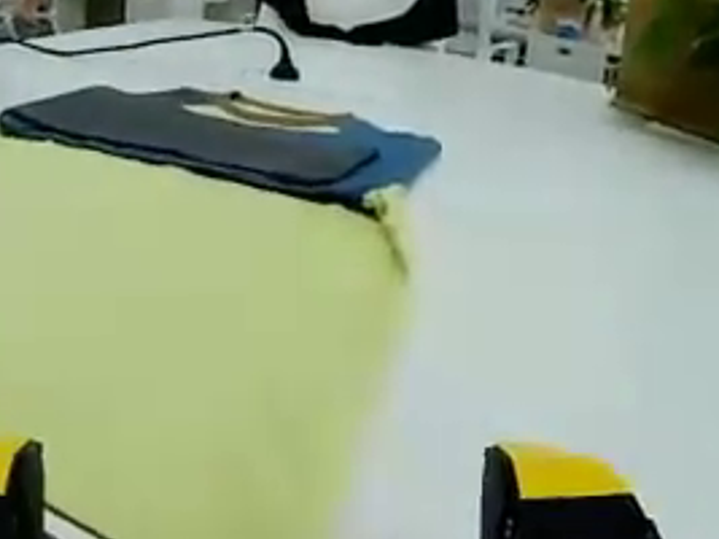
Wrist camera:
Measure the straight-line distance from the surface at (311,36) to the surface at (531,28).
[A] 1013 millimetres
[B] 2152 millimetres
[B]
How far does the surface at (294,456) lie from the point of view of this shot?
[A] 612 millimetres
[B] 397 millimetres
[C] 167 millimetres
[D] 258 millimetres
[C]
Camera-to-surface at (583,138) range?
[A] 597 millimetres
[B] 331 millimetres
[A]
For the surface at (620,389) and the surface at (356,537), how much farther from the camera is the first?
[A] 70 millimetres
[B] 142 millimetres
[A]
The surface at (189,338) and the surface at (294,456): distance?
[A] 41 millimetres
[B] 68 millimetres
[B]
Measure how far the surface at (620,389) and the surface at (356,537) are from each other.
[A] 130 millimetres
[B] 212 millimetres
[A]
